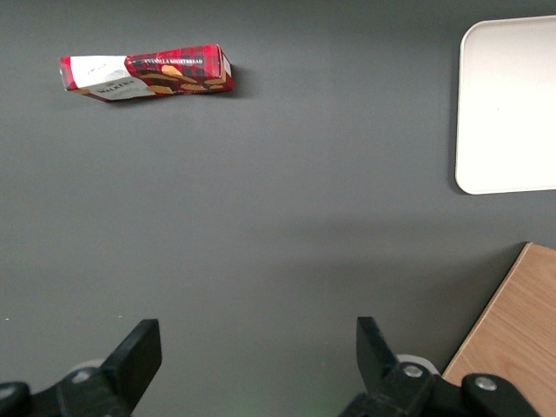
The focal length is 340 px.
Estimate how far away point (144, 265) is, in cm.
60.4
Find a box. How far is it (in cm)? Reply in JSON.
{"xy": [194, 69], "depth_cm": 44.1}
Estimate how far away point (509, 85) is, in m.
0.53
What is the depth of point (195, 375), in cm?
65.2
